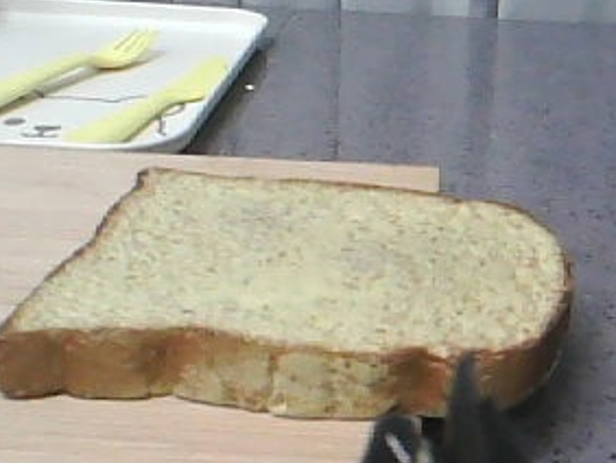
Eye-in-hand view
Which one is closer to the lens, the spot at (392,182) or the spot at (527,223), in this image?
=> the spot at (527,223)
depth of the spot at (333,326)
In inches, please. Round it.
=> 11 in
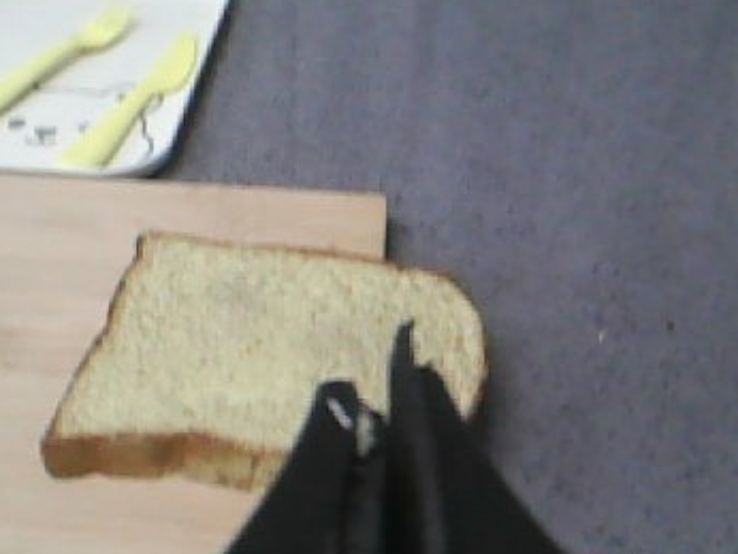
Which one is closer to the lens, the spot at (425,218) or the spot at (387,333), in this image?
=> the spot at (387,333)
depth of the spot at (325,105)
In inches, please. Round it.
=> 23 in
